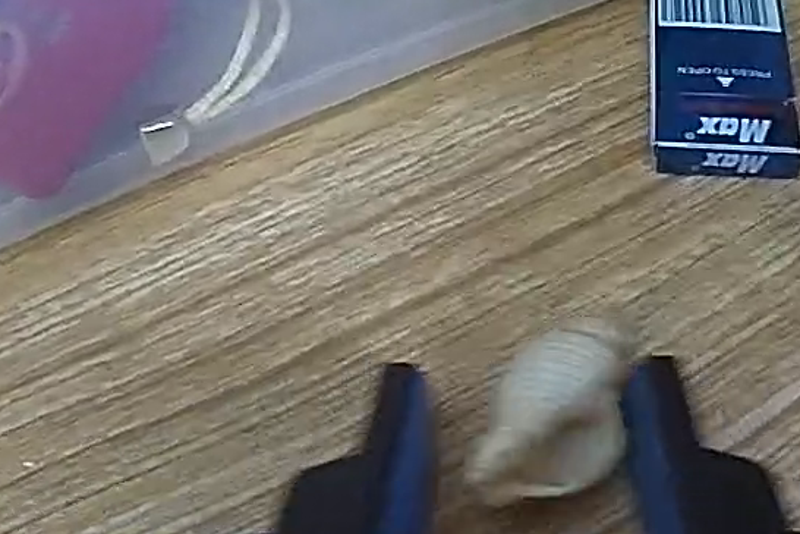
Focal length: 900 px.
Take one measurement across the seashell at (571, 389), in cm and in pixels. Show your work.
True span ≈ 2.8 cm
Opposite edges: (529, 501), (598, 320)
Span in pixels = sqrt((598 - 529)^2 + (501 - 320)^2) = 194 px
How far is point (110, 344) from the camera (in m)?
0.140
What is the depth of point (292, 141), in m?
0.167
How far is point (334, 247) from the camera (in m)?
0.151
